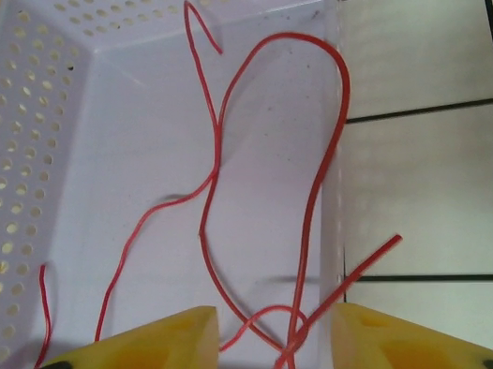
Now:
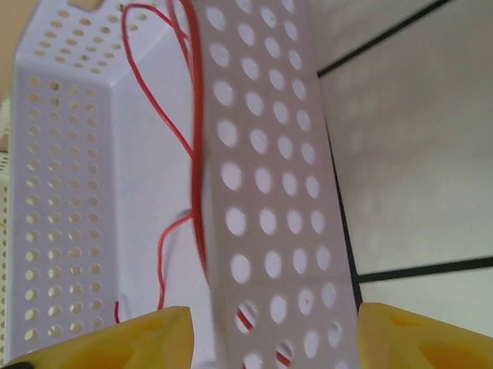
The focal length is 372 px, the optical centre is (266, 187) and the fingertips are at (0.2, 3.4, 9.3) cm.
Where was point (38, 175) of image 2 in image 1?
[1, 113]
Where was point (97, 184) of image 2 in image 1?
[56, 144]
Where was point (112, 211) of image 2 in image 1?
[63, 175]
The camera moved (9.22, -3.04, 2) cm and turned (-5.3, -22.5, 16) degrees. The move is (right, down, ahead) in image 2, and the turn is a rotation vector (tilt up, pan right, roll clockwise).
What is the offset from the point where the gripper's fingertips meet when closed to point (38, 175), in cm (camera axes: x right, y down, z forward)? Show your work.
Match in image 1: (1, 113)
Lens distortion: small
Corrected for the turn = (1, 113) rotated by (5.3, 22.5, -16) degrees = (165, 139)
Parallax in x = 165 - 38 = 127 px
Pixels from centre = 165 - 266 = -101 px
Depth = (focal length · move right - pixels from centre · move ahead) / parallax = (372 · 9.22 - (-101) · 2) / 127 = (3429.84 - (-202)) / 127 = 3631.84 / 127 = 28.6 cm
Right of the camera ≈ -17.8 cm
Down from the camera ≈ -0.9 cm
Offset = (right, down, depth) - fingertips = (-17.8, -0.9, 28.6) - (0.2, 3.4, 9.3) = (-18.0, -4.3, 19.3) cm
Between the fingers? no
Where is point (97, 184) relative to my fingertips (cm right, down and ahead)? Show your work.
Match in image 1: (56, 144)
Lens distortion: small
Corrected for the turn = (56, 144) rotated by (5.3, 22.5, -16) degrees = (211, 150)
Parallax in x = 211 - 97 = 114 px
Pixels from centre = 211 - 266 = -55 px
Depth = (focal length · move right - pixels from centre · move ahead) / parallax = (372 · 9.22 - (-55) · 2) / 114 = (3429.84 - (-110)) / 114 = 3539.84 / 114 = 31.1 cm
Right of the camera = (x - centre x) · depth / focal length = (97 - 266) · 31.1 / 372 = -14.1 cm
Down from the camera = (y - centre y) · depth / focal length = (184 - 187) · 31.1 / 372 = -0.3 cm
Offset = (right, down, depth) - fingertips = (-14.1, -0.3, 31.1) - (0.2, 3.4, 9.3) = (-14.3, -3.7, 21.8) cm
Between the fingers? no
